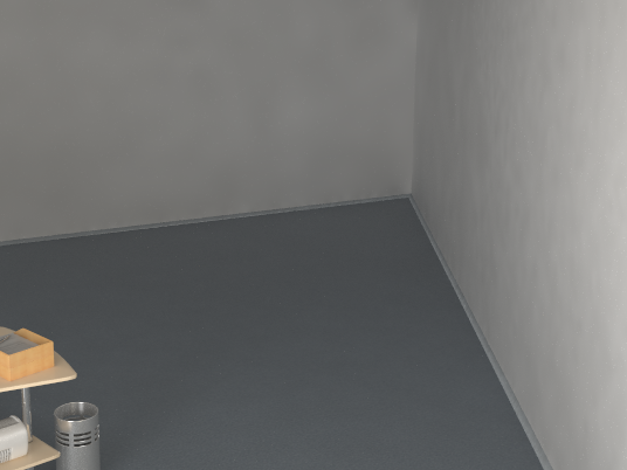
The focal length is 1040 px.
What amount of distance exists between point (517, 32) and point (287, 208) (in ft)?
14.4

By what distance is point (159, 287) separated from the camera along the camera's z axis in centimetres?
774

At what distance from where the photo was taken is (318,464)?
5.22 meters

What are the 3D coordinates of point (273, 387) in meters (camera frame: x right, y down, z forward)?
(-0.24, 0.88, 6.08)

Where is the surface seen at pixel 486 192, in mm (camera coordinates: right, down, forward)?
(1100, -279, 6804)

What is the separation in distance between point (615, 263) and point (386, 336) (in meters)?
2.82

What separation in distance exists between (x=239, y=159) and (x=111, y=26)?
1.75 metres

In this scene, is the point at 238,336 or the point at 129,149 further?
the point at 129,149

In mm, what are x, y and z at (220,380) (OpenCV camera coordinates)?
(-550, 855, 6146)

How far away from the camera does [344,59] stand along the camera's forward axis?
9.85 meters

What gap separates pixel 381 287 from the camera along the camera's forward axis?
25.8 ft

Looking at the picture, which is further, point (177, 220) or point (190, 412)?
point (177, 220)

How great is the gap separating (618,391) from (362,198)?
623 cm

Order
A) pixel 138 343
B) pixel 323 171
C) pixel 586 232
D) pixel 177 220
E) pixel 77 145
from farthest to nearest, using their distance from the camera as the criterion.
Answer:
pixel 323 171
pixel 177 220
pixel 77 145
pixel 138 343
pixel 586 232

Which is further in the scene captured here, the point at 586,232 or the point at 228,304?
the point at 228,304

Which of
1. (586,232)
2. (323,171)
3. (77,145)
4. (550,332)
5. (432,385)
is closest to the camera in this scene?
(586,232)

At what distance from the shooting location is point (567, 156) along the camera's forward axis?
193 inches

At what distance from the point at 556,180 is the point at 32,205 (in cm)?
509

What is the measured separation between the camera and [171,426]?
219 inches

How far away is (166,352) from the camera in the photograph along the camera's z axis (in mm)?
6531

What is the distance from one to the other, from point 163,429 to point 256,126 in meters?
4.56

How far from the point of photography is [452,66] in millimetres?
8099

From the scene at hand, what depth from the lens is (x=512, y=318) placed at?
6.06m
